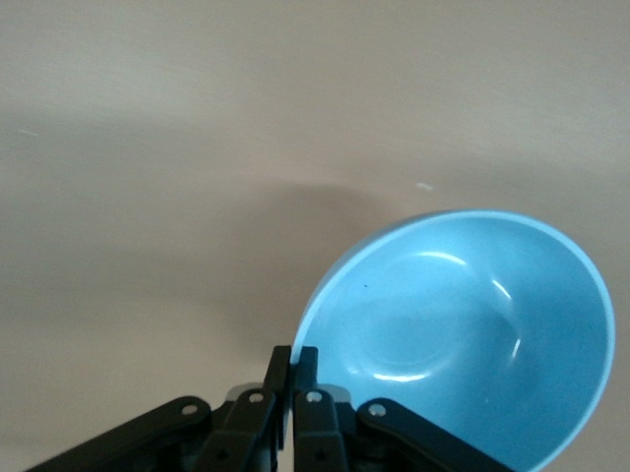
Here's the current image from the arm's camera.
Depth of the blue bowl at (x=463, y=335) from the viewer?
Around 7.6 inches
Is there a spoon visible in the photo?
No, there is not.
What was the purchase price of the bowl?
The price of the bowl cannot be determined from the photo.
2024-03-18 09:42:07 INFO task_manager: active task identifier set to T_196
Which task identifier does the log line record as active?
The log line records the active task identifier as T_196.
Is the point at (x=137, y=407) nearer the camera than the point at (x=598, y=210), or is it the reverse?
The point at (x=598, y=210)
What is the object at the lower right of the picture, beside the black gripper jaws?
It is a blue bowl with a shiny interior.
